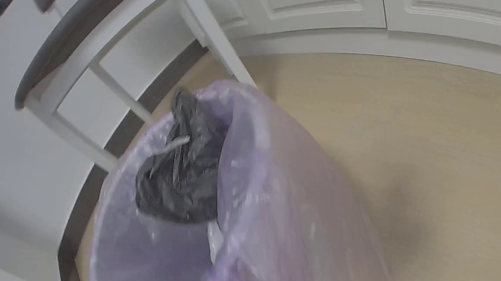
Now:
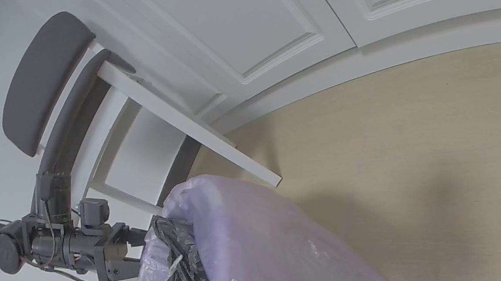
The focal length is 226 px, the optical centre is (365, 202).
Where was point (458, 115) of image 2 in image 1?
[446, 118]
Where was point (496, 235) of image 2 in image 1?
[444, 216]
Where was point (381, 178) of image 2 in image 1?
[367, 143]
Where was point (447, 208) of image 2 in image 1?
[412, 184]
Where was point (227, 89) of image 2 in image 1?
[252, 17]
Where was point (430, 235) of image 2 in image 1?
[392, 200]
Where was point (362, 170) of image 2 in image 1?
[352, 132]
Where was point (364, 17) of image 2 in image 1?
[405, 7]
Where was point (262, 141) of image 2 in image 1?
[265, 76]
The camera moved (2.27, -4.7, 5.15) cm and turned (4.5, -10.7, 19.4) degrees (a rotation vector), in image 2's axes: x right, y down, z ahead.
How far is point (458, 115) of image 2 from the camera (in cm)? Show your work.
Match in image 1: (446, 118)
Lens distortion: too large to triangulate
Estimated depth ≈ 34.8 cm
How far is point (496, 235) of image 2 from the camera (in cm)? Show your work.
Match in image 1: (444, 216)
Lens distortion: too large to triangulate
Estimated depth ≈ 25.6 cm
